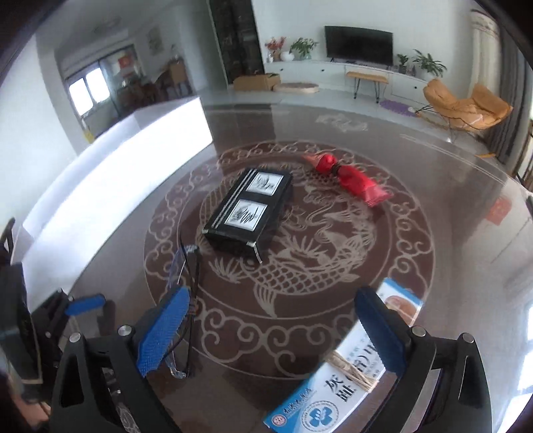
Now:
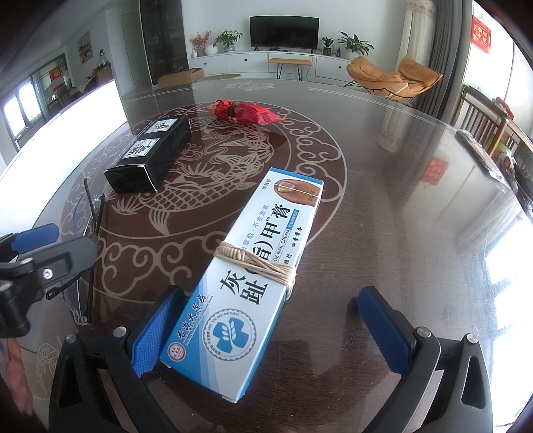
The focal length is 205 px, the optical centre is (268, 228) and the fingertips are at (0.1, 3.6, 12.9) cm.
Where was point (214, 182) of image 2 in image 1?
[320, 267]
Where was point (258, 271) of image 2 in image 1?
[353, 379]
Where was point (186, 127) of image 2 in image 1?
[290, 186]
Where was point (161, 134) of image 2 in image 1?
[268, 200]
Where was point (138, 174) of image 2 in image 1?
[244, 246]
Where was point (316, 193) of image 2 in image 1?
[414, 315]
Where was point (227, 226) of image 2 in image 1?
[330, 321]
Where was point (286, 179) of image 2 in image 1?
[395, 296]
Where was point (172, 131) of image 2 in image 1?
[279, 197]
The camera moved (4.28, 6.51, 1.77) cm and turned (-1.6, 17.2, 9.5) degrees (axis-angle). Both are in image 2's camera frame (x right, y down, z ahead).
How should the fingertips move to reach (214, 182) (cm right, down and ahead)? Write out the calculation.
Match in image 1: (320, 267)
Lens distortion: small
Corrected for the turn = (320, 267) rotated by (1.6, -17.2, -9.5) degrees = (263, 256)
Shift in y = 256 - 182 = 74 px
Pixels from centre = 256 - 228 = 28 px
Depth = (focal length × move down - pixels from centre × move ahead) / shift = (205 × 6.51 - 28 × 1.77) / 74 = (1334.55 - 49.56) / 74 = 1284.99 / 74 = 17.4 cm
Right of the camera ≈ -4.8 cm
Down from the camera ≈ -4.1 cm
Offset = (right, down, depth) - fingertips = (-4.8, -4.1, 17.4) - (0.1, 3.6, 12.9) = (-4.9, -7.7, 4.5) cm
Is that point where the fingertips would close? no
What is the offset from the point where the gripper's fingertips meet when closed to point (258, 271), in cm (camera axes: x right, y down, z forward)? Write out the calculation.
Match in image 1: (353, 379)
Lens distortion: too large to triangulate
Depth ≈ 8.9 cm
Right of the camera = (x - centre x) × depth / focal length = (258 - 268) × 8.9 / 205 = -0.4 cm
Down from the camera = (y - centre y) × depth / focal length = (271 - 228) × 8.9 / 205 = 1.9 cm
Offset = (right, down, depth) - fingertips = (-0.4, 1.9, 8.9) - (0.1, 3.6, 12.9) = (-0.5, -1.7, -4.0) cm
Is that point where the fingertips would close? no
